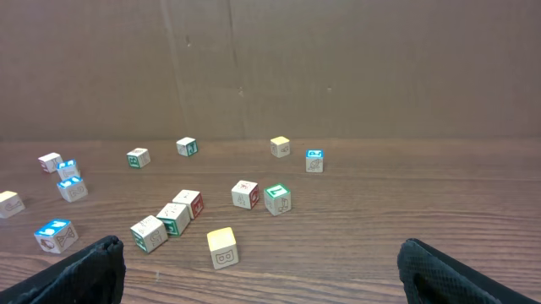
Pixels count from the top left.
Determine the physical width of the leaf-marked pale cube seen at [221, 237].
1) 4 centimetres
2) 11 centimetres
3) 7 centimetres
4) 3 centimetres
4
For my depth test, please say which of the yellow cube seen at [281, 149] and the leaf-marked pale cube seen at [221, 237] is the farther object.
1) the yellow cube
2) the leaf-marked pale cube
1
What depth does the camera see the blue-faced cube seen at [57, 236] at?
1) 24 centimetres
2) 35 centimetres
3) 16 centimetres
2
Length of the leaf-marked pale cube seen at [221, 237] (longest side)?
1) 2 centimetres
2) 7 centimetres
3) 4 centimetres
3
